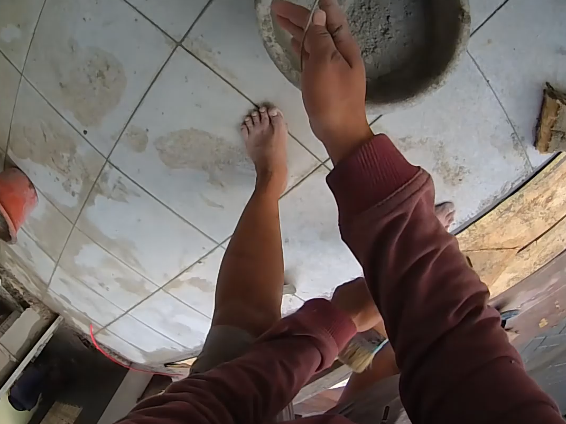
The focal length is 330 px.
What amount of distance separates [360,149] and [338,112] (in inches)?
1.26

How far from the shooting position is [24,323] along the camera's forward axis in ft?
4.54

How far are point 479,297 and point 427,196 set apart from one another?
9.8 cm

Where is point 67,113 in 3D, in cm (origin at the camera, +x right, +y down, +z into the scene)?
(-57.4, -25.3, 70.1)

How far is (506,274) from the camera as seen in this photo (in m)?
0.90

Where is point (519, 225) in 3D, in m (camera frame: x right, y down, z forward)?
(0.691, 0.066, 0.756)

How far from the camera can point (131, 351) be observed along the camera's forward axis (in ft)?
5.52

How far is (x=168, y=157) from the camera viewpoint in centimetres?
74.1

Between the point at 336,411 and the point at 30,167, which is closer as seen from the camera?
the point at 336,411

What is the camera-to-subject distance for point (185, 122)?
0.68 meters

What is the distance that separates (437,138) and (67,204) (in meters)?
1.10

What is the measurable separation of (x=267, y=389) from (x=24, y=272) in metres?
1.72

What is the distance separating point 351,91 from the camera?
0.751 ft

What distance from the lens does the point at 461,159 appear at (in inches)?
25.77

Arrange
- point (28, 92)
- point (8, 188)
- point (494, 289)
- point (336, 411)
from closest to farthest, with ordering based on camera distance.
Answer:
1. point (336, 411)
2. point (28, 92)
3. point (8, 188)
4. point (494, 289)

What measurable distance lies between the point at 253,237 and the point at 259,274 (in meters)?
0.08

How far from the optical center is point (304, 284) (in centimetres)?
99.3

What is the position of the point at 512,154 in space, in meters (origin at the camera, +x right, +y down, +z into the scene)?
(0.551, -0.110, 0.619)

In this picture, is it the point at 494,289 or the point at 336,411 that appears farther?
the point at 494,289

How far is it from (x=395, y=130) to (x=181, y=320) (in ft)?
3.55

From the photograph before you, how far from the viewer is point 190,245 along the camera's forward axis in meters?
0.94

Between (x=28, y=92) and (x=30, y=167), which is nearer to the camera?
(x=28, y=92)

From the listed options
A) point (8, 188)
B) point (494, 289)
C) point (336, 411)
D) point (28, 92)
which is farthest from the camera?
point (494, 289)
